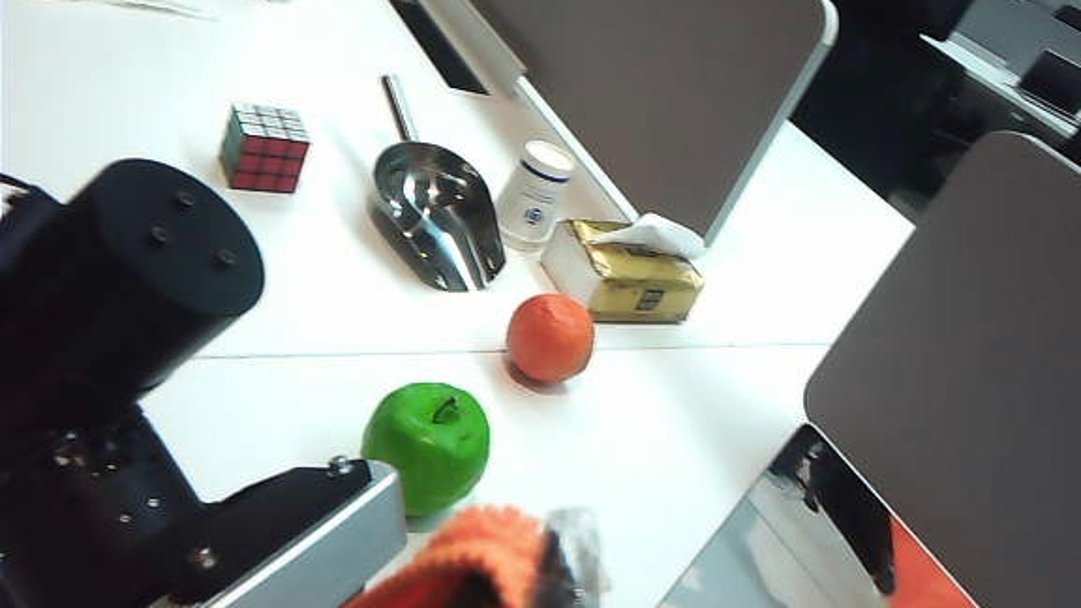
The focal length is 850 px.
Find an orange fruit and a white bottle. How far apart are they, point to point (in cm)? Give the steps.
Orange fruit: pixel (548, 336), depth ≈ 67.8 cm
White bottle: pixel (541, 190), depth ≈ 86.1 cm
Offset in the image plane ≈ 12.4 cm
Depth offset = 86.1 - 67.8 = 18.3 cm
Distance = sqrt(offset in the image plane^2 + depth offset^2) = sqrt(12.4^2 + 18.3^2) = 22.1 cm
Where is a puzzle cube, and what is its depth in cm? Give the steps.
Position in the image: (265, 149)
Edge pixels: (260, 192), (269, 105)
Apparent size = sqrt((269 - 260)^2 + (192 - 105)^2) = 87 px
Real size ≈ 8.0 cm
Depth = focal length * real size / apparent size = 850 * 8.0 / 87 = 78.2 cm
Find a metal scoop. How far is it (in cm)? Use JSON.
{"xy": [436, 216], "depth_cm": 81.1}
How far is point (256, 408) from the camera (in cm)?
56.7
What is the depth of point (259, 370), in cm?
59.5
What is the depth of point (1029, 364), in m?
0.642
